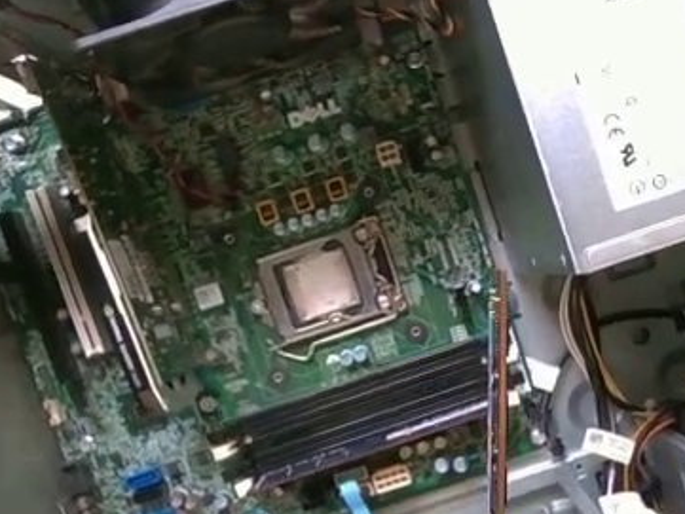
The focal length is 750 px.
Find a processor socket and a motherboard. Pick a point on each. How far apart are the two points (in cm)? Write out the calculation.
Processor socket: at (327, 287), depth ≈ 38.3 cm
Motherboard: at (241, 274), depth ≈ 38.5 cm
Gap across the image ≈ 4.5 cm
Depth gap = 38.5 - 38.3 = 0.2 cm
Straight-line distance = √(gap across the image² + depth gap²) = √(4.5² + 0.2²) = 4.5 cm
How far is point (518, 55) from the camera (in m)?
0.242
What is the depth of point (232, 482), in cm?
37.7
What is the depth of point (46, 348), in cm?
38.1
